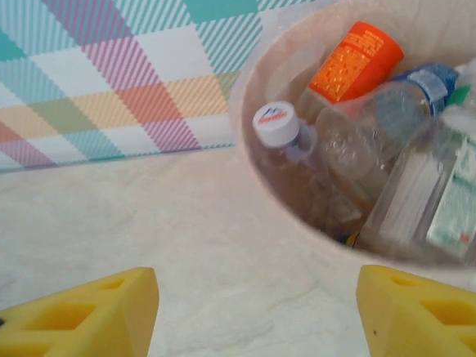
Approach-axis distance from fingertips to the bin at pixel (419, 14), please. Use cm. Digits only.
27.1
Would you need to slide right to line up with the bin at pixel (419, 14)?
yes
